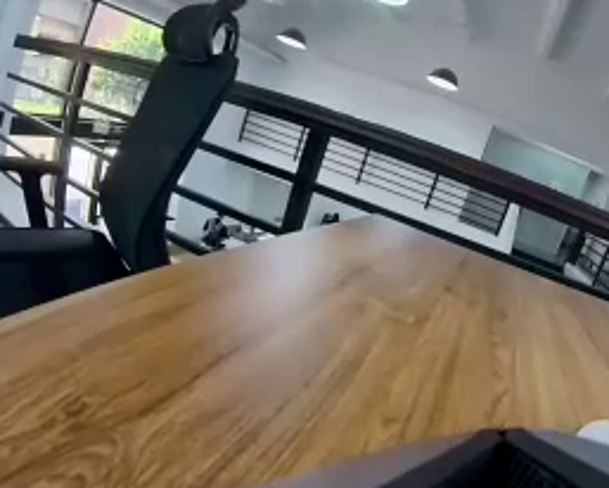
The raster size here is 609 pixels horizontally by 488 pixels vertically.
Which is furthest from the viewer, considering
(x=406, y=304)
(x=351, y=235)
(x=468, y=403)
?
(x=351, y=235)

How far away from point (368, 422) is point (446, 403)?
76 millimetres

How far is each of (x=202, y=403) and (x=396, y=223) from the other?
73.1 centimetres

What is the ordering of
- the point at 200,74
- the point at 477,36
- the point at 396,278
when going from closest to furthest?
the point at 396,278 < the point at 200,74 < the point at 477,36

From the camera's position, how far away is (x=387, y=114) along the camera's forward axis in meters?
5.216

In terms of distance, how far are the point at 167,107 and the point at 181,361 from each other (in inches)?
29.48

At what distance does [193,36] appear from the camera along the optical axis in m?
0.838

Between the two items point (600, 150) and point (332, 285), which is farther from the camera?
point (600, 150)

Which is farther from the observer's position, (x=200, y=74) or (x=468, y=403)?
(x=200, y=74)

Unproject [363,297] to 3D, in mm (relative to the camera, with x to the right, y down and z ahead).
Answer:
(70, 66, 445)

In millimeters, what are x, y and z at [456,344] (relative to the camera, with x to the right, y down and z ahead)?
(159, 115, 366)

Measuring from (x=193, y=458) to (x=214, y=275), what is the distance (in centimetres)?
23.7

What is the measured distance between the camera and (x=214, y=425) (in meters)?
0.226

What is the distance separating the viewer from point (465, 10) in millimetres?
3890

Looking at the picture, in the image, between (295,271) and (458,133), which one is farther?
(458,133)

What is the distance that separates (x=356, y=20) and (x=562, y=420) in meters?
6.120

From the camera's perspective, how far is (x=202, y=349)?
295mm

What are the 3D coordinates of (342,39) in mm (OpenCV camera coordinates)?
(368, -3184, 5354)

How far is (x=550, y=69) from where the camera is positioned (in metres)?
3.856

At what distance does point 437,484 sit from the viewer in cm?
6.9

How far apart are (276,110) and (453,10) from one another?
441.9cm

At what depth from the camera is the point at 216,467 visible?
0.645ft

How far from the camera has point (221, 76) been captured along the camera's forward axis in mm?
782
